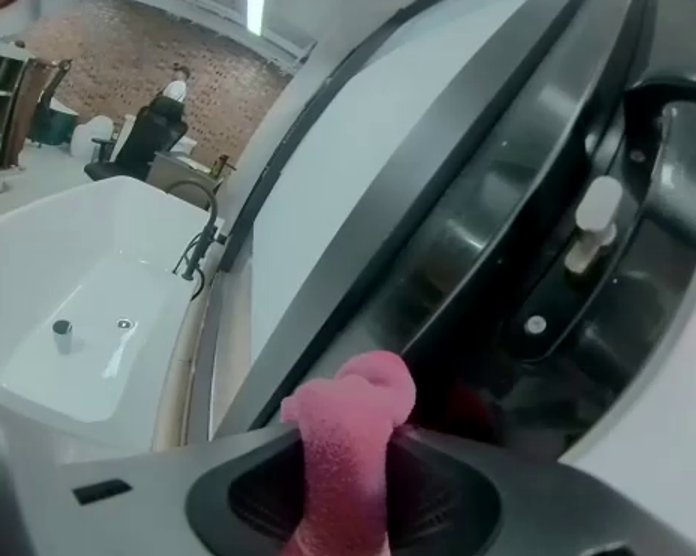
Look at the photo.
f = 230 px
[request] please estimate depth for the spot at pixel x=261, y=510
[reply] 5.5 cm
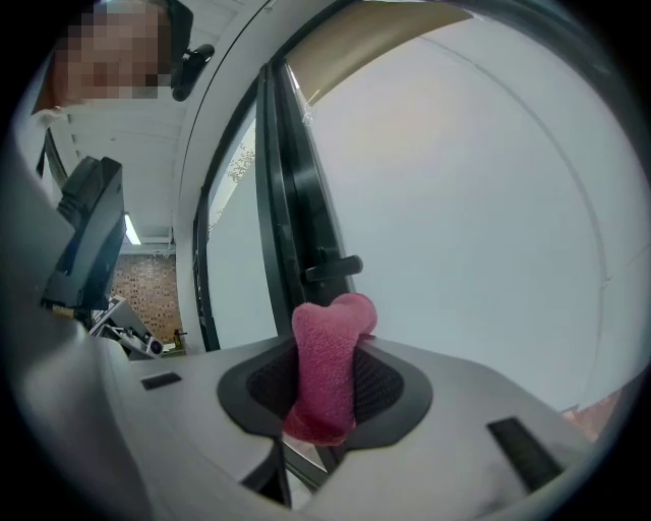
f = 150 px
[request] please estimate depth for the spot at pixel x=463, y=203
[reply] 17.4 cm
